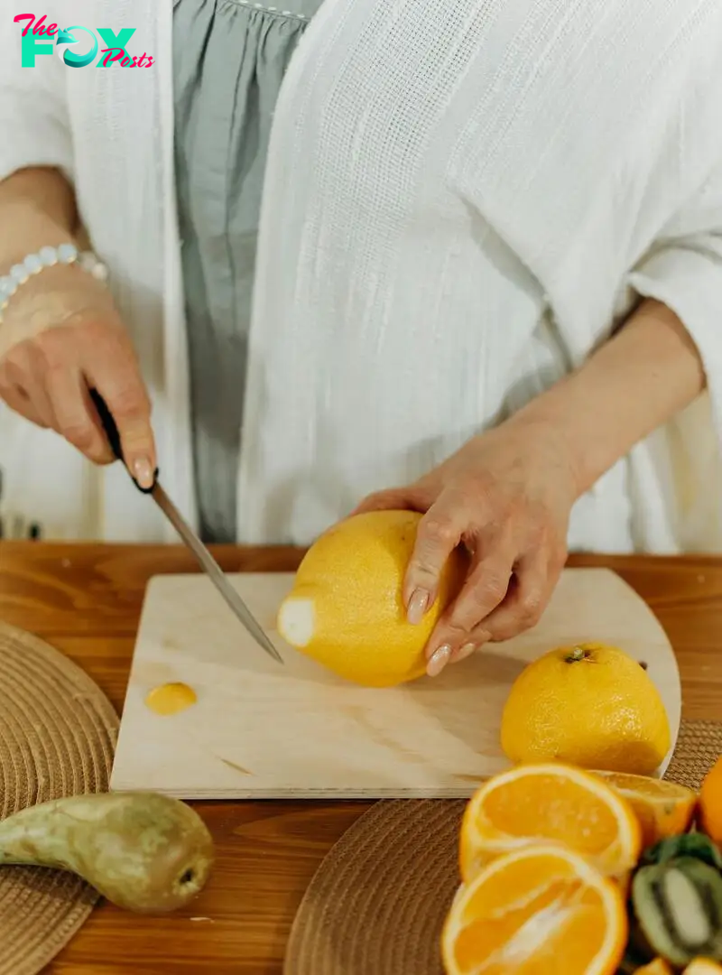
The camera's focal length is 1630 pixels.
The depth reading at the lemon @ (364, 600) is 77.1 centimetres.
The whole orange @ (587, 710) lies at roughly 71.8 centimetres from the camera.
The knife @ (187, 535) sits 84.0 centimetres from the camera.
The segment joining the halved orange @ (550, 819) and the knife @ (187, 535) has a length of 27.2 centimetres.
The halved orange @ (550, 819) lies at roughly 65.2 centimetres from the camera.
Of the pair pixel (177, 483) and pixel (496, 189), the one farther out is pixel (177, 483).
